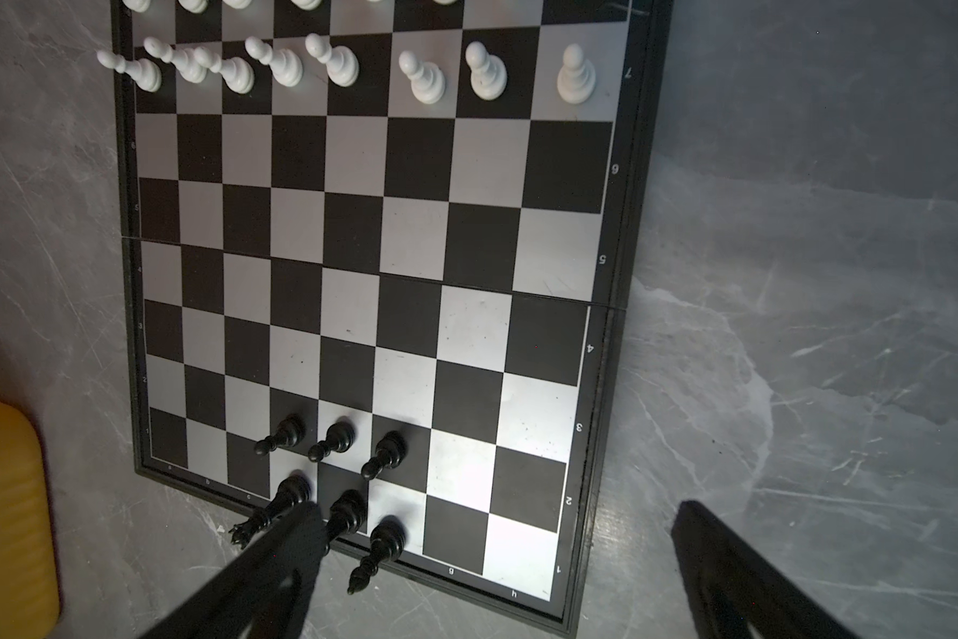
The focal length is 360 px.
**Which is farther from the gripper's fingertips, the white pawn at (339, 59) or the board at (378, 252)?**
The white pawn.

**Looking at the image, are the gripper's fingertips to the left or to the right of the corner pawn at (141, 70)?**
Right.

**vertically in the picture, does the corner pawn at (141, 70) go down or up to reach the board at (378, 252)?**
Down.

